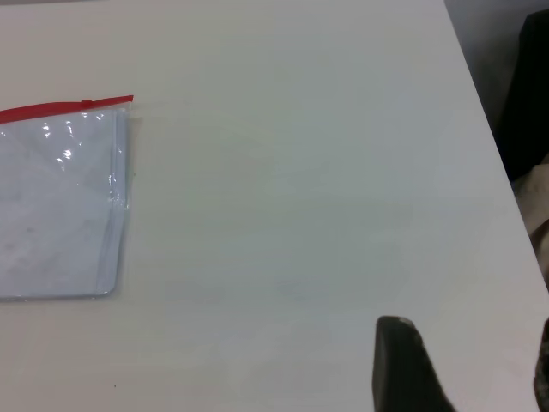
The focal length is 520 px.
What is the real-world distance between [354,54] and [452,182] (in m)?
0.217

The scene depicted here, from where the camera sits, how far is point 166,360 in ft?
1.531

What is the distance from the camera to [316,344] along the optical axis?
0.472m

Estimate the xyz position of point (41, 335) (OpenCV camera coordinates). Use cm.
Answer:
(-20.8, 11.4, 48.0)

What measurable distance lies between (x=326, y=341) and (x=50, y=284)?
26.8 cm

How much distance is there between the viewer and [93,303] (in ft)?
1.626

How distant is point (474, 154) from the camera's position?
0.578 metres

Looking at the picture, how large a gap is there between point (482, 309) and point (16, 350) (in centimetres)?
42.5

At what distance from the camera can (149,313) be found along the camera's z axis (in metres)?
0.489

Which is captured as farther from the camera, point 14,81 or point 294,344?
point 14,81

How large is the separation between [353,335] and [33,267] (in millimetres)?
314

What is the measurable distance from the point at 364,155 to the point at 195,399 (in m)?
0.309

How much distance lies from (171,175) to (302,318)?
214 mm

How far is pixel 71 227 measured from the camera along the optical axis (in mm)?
537

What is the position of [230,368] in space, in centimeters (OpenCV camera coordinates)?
(-3.5, 14.0, 46.2)

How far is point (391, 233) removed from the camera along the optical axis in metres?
0.528

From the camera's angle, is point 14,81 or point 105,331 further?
point 14,81

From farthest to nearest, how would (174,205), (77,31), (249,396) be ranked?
(77,31)
(174,205)
(249,396)

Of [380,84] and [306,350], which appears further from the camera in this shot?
[380,84]

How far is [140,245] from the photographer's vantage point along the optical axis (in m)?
0.526

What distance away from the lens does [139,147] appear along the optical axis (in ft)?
1.944

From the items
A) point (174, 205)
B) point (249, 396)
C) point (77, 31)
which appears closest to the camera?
point (249, 396)

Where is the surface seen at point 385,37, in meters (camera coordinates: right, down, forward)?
(0.150, -0.224, 0.680)
